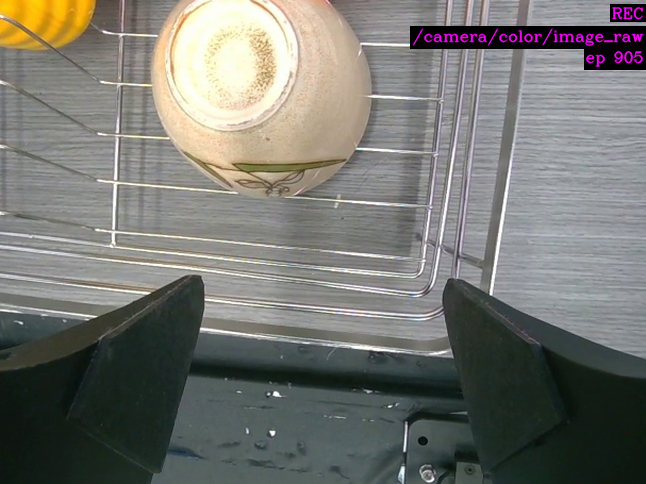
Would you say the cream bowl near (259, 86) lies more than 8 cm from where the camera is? Yes.
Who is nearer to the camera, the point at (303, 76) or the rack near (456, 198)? The point at (303, 76).
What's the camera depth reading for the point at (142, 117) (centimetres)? 28.1 cm.
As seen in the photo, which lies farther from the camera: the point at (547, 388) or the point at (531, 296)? The point at (531, 296).
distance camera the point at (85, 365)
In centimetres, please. 8.0 cm.
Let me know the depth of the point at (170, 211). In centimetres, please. 28.4 cm.
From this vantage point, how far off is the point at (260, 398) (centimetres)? 28.6 cm.
